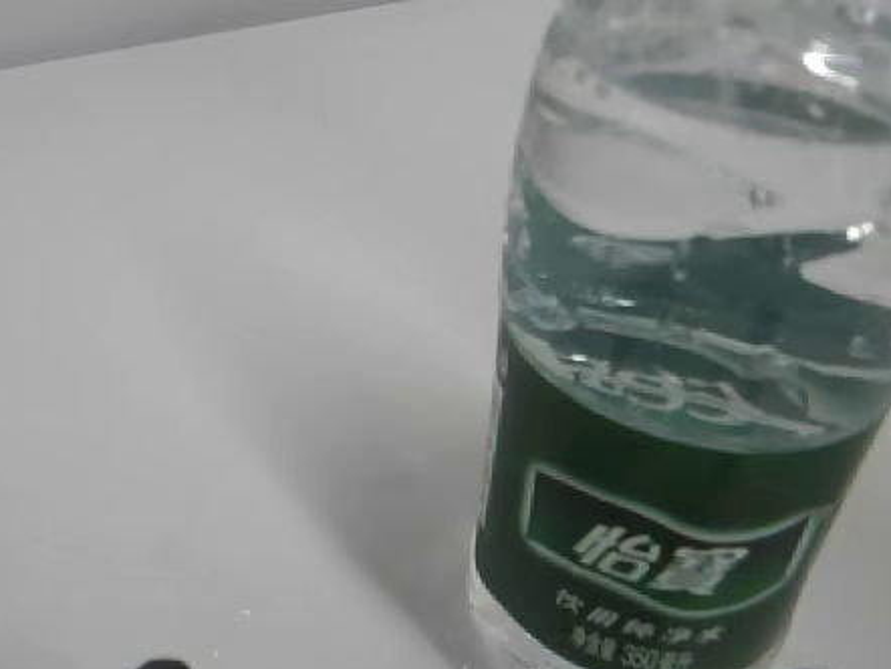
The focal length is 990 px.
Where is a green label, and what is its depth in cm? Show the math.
Position in the image: (652, 555)
Opposite edges: (487, 483), (806, 570)
Apparent span = √((806 - 487)² + (570 - 483)²) = 331 px
Real span ≈ 4.6 cm
Depth = focal length × real span / apparent span = 990 × 4.6 / 331 = 13.8 cm
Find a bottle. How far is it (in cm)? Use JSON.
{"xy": [644, 484], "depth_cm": 12.1}
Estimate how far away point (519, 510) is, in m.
0.138
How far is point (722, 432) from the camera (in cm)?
11.6
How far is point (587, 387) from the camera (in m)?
0.120
